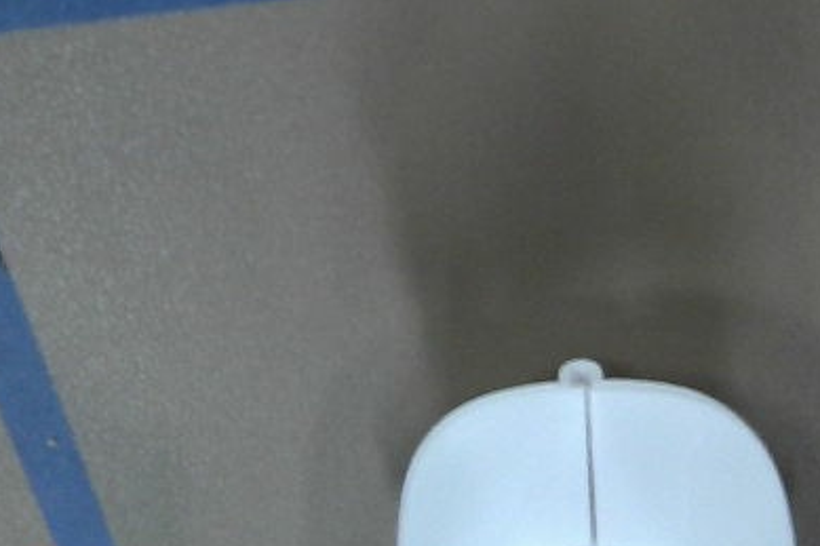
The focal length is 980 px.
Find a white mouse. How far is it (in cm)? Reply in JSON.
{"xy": [582, 507], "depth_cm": 12.8}
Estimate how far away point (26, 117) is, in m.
0.136
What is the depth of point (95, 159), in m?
0.139
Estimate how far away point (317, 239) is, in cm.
14.4
